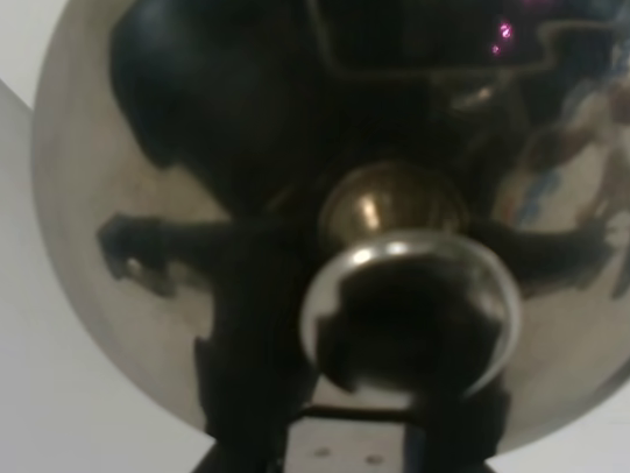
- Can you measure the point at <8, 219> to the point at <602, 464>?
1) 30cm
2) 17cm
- 1
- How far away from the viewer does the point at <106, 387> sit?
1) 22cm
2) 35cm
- 2
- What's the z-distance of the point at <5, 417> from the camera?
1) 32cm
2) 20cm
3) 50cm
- 1
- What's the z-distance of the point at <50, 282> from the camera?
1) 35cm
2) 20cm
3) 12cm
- 1
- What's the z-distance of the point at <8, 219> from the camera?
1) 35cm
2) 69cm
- 1
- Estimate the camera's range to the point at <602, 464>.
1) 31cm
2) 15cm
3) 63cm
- 1
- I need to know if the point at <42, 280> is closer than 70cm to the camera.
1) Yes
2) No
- 1
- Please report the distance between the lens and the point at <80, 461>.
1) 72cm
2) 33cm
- 2
